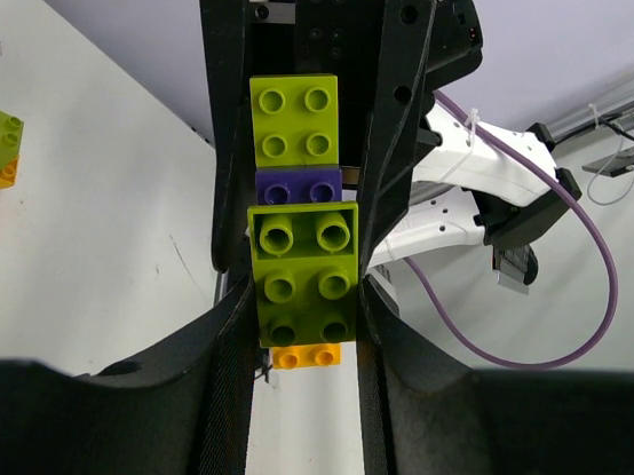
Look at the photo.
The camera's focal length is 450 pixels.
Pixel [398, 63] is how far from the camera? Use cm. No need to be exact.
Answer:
Roughly 18 cm
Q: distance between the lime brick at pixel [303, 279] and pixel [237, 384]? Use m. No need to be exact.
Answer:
Roughly 0.04 m
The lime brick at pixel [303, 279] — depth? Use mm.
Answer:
Roughly 130 mm
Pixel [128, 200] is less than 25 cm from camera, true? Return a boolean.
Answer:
False
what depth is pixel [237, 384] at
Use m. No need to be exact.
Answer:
Roughly 0.11 m
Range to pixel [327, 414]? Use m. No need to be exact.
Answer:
Roughly 0.70 m
